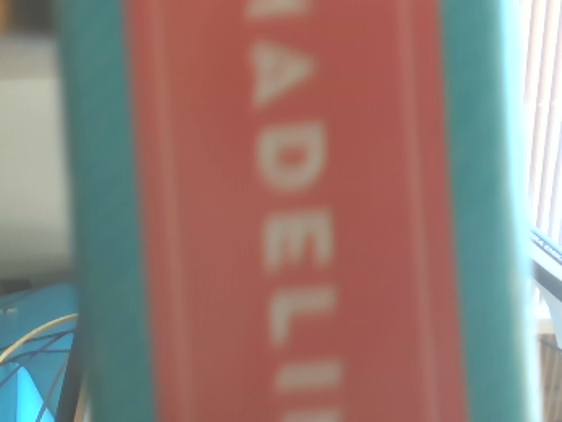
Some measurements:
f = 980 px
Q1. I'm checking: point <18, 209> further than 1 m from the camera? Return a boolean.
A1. True

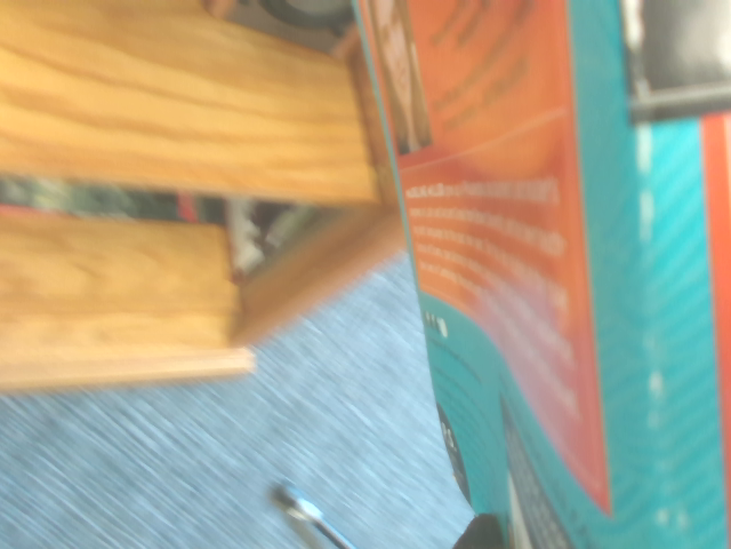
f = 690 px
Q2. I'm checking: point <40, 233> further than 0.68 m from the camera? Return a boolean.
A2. True

